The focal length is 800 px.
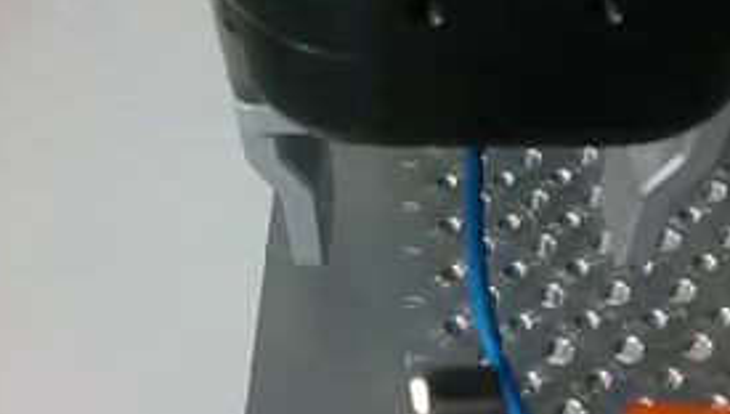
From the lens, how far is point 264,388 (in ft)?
0.783

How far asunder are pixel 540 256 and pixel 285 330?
8.5 cm

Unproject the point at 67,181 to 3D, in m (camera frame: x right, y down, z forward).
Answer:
(-0.124, -0.011, 0.347)

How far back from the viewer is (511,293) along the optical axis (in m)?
0.250

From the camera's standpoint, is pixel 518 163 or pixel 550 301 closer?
pixel 550 301

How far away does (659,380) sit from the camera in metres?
0.229

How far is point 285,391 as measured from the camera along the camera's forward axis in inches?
9.33

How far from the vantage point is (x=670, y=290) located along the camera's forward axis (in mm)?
246

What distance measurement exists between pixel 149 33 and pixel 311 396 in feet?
0.768

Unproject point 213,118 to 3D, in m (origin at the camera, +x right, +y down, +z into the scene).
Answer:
(-0.066, -0.039, 0.359)

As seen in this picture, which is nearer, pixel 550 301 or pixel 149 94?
pixel 550 301

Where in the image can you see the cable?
(479,261)

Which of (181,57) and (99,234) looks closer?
(99,234)

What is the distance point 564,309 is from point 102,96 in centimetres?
23.7

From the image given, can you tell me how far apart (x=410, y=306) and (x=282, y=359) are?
0.138 ft

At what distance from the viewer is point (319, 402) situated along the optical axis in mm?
234

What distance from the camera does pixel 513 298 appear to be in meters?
0.249

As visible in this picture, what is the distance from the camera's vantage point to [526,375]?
232 millimetres
